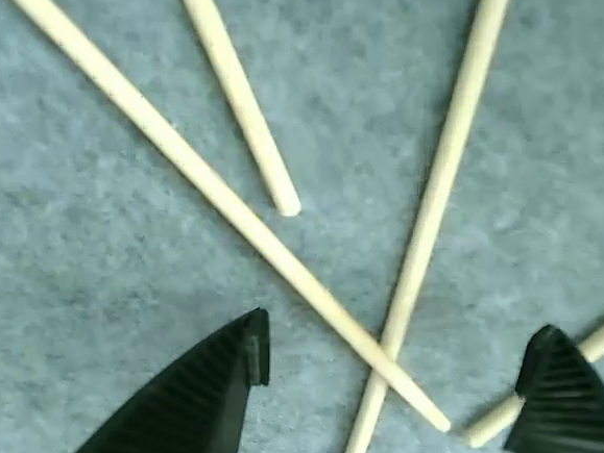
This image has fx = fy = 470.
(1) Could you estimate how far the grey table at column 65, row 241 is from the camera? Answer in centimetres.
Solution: 13.0 centimetres.
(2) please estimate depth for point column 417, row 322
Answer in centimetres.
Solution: 14.9 centimetres.
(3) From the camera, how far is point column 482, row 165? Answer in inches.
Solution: 5.1 inches.
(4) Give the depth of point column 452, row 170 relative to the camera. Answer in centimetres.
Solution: 12.8 centimetres.
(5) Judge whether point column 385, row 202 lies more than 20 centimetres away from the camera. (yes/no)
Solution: No.
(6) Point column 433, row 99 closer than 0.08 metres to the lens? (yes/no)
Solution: No.
